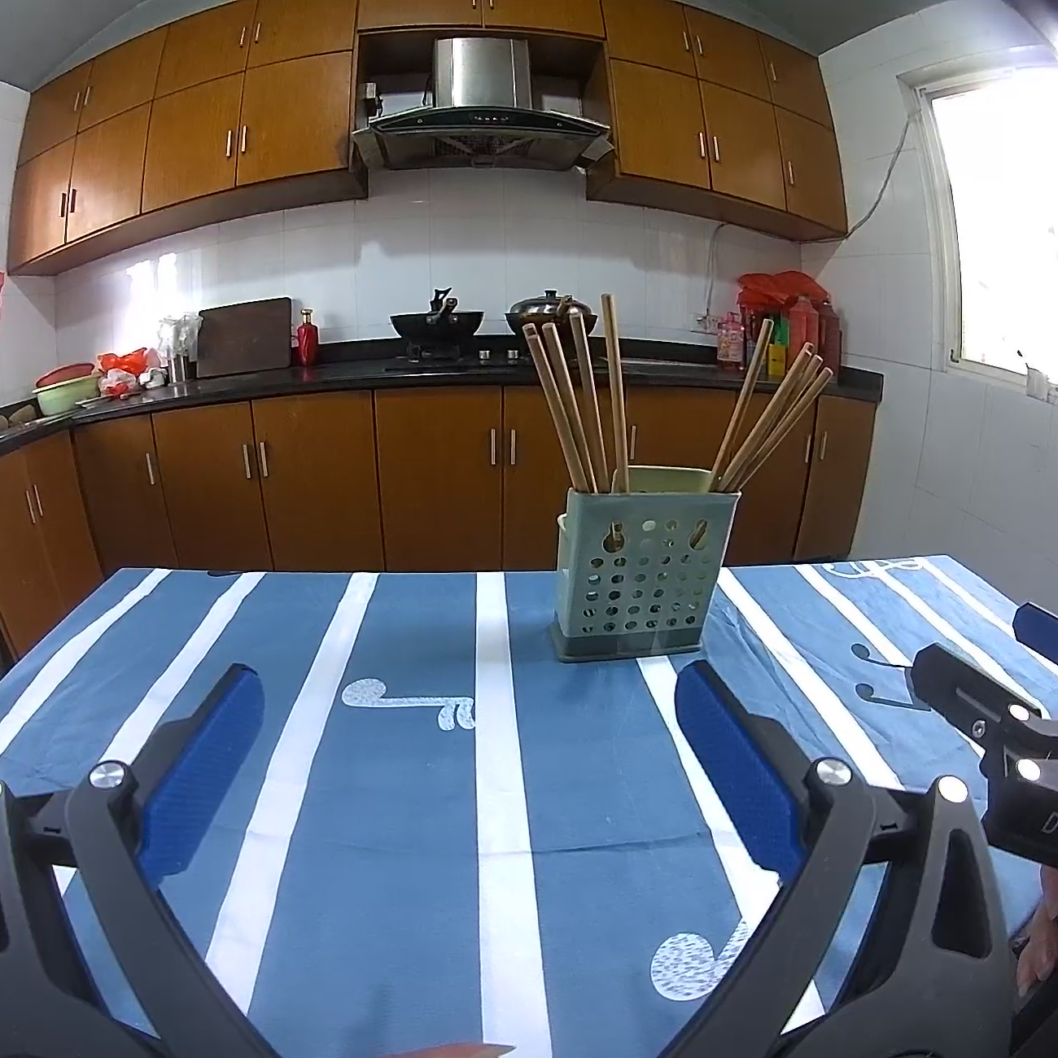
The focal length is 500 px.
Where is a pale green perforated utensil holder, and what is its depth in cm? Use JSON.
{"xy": [642, 556], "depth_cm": 35.0}
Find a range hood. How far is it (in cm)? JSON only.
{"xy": [483, 119], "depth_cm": 118.8}
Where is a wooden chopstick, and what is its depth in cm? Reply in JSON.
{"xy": [529, 332], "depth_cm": 25.9}
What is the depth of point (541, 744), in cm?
30.3
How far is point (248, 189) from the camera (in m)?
1.31
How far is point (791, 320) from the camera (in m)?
1.58
